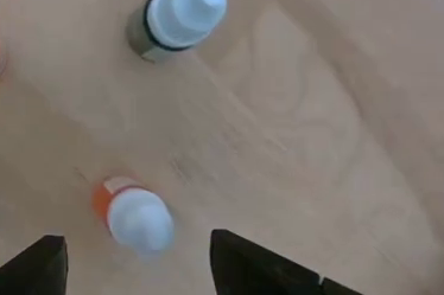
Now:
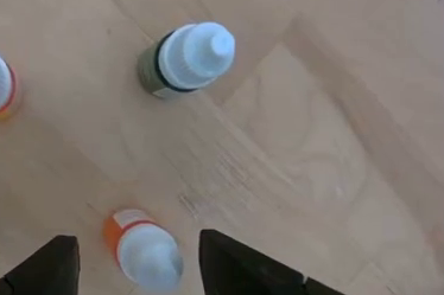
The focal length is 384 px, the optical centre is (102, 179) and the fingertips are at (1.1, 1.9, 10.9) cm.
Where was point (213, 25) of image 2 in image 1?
out of view
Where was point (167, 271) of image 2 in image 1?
[158, 233]
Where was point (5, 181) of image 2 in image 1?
out of view
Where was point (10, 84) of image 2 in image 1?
out of view
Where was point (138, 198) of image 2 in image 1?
[128, 164]
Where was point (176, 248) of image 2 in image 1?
[168, 213]
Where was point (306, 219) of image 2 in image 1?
[299, 184]
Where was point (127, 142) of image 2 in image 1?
[117, 107]
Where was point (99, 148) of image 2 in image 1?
[87, 113]
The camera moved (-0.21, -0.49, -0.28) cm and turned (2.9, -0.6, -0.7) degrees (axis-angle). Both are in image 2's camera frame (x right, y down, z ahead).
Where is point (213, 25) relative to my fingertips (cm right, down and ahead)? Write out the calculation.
In image 1: out of view, so can't triangulate
Estimated depth ≈ 9.3 cm
Right of the camera = (x - centre x) * depth / focal length = (213 - 102) * 9.3 / 384 = 2.7 cm
Down from the camera = (y - centre y) * depth / focal length = (25 - 179) * 9.3 / 384 = -3.7 cm
From the fingertips = (right, down, depth) - fingertips = (2.7, -3.7, 9.3) - (1.1, 1.9, 10.9) = (1.6, -5.6, -1.6) cm
Between the fingers? no
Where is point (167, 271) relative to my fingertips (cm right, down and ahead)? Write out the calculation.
In image 1: (158, 233)
Lens distortion: small
With the camera's turn undone = (158, 233) rotated by (-2.9, 0.6, 0.7) degrees = (162, 254)
Shift in y = 254 - 271 = -17 px
Pixels from centre = 254 - 179 = 75 px
Depth = (focal length * move down - pixels from centre * move ahead) / shift = (384 * (-0.49) - 75 * (-0.28)) / (-17) = (-188.16 - (-21)) / (-17) = -167.16 / (-17) = 9.8 cm
Right of the camera = (x - centre x) * depth / focal length = (167 - 102) * 9.8 / 384 = 1.7 cm
Down from the camera = (y - centre y) * depth / focal length = (271 - 179) * 9.8 / 384 = 2.3 cm
From the fingertips = (right, down, depth) - fingertips = (1.7, 2.3, 9.8) - (1.1, 1.9, 10.9) = (0.6, 0.4, -1.1) cm
Between the fingers? yes
